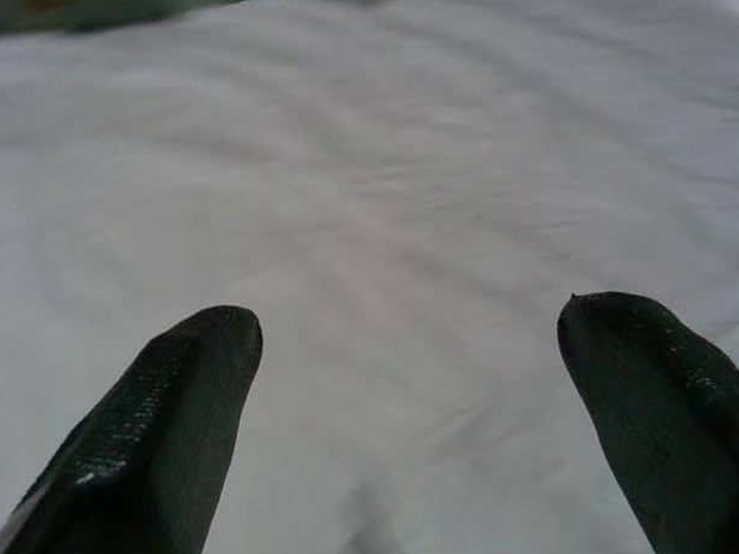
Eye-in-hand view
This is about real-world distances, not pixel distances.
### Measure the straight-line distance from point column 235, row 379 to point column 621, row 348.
67 mm or so.

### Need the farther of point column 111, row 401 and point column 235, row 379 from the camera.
Point column 235, row 379 is the more distant one.

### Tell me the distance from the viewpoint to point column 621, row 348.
Point column 621, row 348 sits about 78 mm away.

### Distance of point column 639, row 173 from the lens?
Somewhere near 439 mm.

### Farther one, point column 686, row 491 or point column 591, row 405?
My answer is point column 591, row 405.

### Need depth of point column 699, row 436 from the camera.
Roughly 60 mm.

